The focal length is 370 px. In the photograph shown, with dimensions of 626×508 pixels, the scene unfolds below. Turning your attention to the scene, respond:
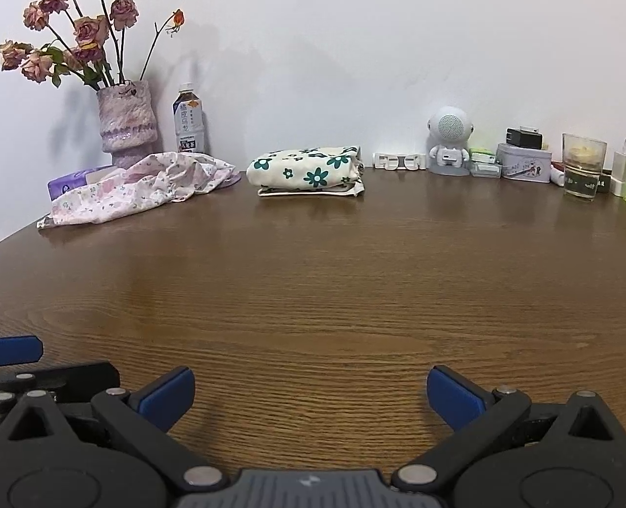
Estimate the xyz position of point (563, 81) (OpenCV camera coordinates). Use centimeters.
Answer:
(51.7, -37.0, 57.0)

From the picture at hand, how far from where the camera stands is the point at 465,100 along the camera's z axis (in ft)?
2.121

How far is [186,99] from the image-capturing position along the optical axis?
0.691 metres

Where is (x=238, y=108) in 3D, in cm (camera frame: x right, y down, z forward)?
(-16.0, -31.7, 74.2)

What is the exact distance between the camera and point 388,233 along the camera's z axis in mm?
381

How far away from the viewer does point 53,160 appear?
88.1 cm

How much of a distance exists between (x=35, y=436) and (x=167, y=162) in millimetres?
561

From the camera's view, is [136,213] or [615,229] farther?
[136,213]

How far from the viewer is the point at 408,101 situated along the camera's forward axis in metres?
0.674

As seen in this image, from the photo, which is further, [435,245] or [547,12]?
[547,12]

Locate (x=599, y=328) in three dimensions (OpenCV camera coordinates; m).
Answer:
(0.203, 0.048, 0.198)

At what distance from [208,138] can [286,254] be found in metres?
0.549

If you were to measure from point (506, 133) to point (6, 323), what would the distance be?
85.1 centimetres

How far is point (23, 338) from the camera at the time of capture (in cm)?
18.0

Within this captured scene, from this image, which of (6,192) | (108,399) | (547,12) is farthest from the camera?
(6,192)

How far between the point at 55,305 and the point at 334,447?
0.948ft

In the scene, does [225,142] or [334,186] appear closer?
[334,186]

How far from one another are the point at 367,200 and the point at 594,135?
22.61 inches

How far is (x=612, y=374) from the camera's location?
0.515ft

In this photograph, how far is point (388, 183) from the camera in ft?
1.950

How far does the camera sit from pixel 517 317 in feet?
0.732

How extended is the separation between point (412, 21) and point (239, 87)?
0.384 metres

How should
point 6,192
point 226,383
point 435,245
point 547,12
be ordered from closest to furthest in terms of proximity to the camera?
point 226,383, point 435,245, point 547,12, point 6,192
